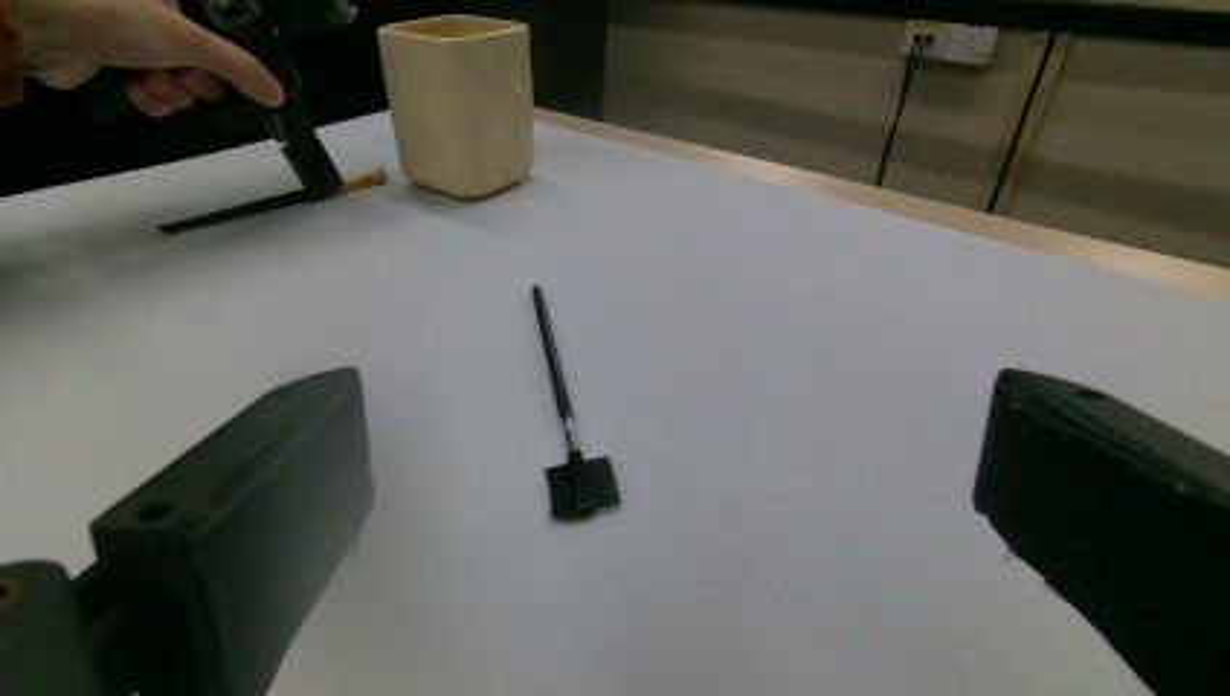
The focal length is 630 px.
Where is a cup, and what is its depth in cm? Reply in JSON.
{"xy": [453, 59], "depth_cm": 39.7}
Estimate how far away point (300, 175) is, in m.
0.438
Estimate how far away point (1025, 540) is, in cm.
8.4
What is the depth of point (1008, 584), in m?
0.200
